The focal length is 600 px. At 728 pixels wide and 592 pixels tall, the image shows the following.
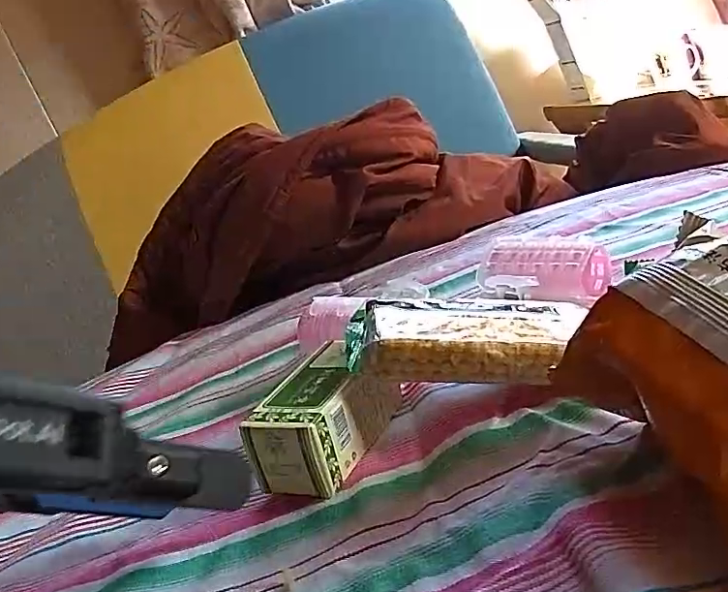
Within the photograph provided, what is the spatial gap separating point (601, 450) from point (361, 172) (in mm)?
301

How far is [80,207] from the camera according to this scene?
0.997 metres

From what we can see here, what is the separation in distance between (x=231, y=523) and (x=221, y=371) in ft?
0.581

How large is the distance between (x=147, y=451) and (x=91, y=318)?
0.955 meters

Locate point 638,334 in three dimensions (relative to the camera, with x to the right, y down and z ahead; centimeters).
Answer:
(6.9, 0.6, 13.9)

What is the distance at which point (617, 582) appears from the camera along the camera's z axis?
11.5 centimetres

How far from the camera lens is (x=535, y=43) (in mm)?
1219

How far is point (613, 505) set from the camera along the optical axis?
0.144 metres

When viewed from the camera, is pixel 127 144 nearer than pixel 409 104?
No

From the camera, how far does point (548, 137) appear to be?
0.950 m

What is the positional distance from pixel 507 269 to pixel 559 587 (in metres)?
0.194

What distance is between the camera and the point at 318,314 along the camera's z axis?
292 mm

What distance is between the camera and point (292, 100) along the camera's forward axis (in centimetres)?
98.9

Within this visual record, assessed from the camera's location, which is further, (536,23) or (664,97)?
(536,23)

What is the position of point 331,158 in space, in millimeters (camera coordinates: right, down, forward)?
(-22, -104, 440)

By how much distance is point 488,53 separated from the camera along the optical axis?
126.8 cm

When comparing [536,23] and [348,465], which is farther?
[536,23]
